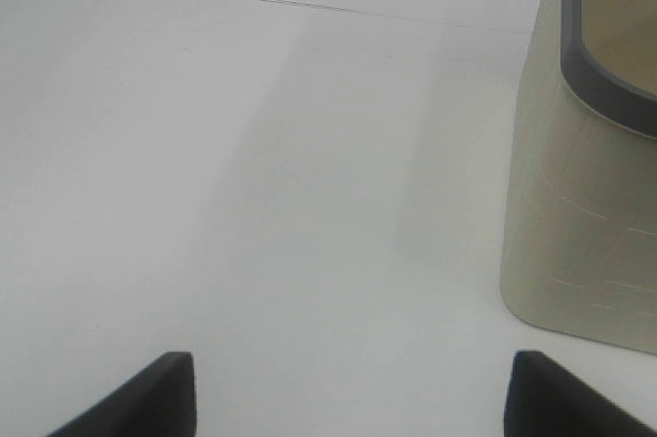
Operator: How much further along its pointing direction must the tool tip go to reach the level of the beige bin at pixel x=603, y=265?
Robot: 19.3 cm.
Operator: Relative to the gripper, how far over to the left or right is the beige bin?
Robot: 15.0 cm to the right.
